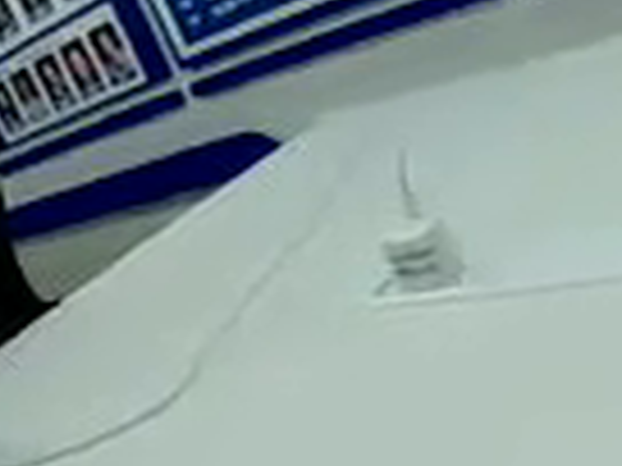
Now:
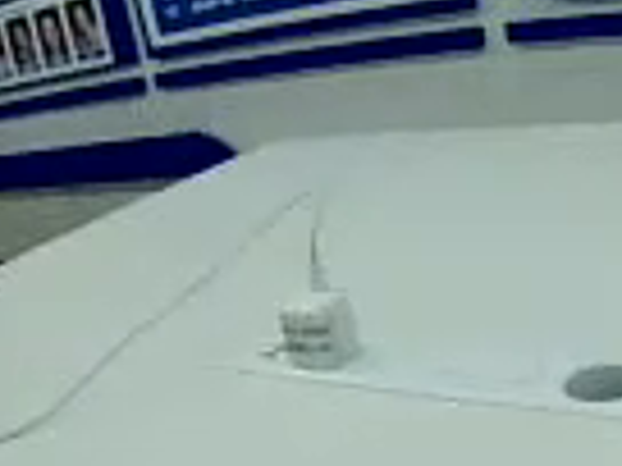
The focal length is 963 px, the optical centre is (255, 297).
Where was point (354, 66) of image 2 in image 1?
[382, 37]
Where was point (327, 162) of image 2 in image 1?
[383, 121]
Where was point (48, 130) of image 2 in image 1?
[96, 158]
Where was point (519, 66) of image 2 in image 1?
[540, 3]
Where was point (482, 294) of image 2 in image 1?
[561, 198]
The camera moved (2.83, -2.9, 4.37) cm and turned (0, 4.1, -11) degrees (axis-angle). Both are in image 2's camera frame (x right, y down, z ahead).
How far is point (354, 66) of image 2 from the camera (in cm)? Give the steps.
In image 1: (382, 37)
Lens distortion: too large to triangulate
Depth ≈ 259.9 cm
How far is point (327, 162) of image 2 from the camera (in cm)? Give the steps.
In image 1: (383, 121)
Lens distortion: small
Corrected for the turn = (383, 121) rotated by (0, -4.1, 11) degrees = (345, 143)
Disparity in y = 143 - 162 = -19 px
Pixels from centre = 143 - 297 = -154 px
Depth = (focal length × move down - pixels from centre × move ahead) / disparity = (963 × (-2.9) - (-154) × 4.37) / (-19) = (-2792.7 - (-672.98)) / (-19) = -2119.72 / (-19) = 111.6 cm
